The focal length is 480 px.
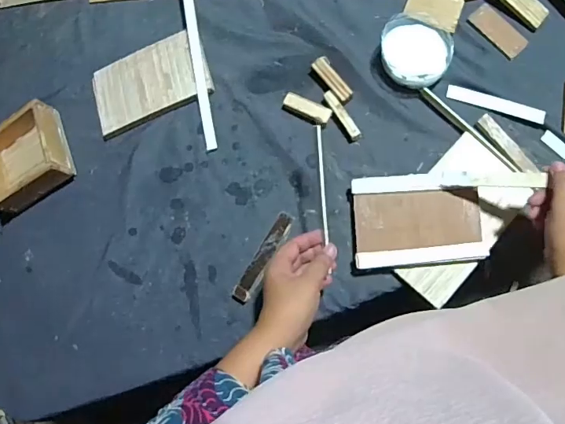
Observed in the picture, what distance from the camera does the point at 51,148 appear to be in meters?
0.599

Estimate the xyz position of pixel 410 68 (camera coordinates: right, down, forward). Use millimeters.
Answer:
(150, -173, 546)

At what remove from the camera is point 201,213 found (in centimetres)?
60.8

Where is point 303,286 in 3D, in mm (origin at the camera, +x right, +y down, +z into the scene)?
(19, 70, 455)

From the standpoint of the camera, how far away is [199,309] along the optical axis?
23.11 inches

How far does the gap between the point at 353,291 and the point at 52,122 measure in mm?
464

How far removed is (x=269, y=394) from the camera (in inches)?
10.22

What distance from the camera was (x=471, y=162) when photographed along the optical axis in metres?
0.570

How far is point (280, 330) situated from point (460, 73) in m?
0.393

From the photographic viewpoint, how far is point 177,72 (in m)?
0.618

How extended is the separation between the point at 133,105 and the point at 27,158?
192 mm

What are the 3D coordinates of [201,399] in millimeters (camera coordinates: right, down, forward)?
(-73, 159, 389)

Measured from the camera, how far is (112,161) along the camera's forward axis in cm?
63.2

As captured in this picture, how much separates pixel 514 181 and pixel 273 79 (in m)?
0.324

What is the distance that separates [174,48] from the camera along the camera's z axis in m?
0.625

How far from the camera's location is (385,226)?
549mm

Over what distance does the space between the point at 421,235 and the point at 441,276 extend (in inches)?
2.17
